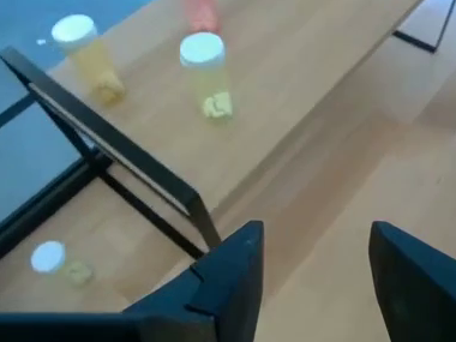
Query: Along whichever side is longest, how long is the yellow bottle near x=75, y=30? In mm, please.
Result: 66
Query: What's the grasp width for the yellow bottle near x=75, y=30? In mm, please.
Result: 23
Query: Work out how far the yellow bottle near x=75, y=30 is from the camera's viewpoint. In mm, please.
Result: 248
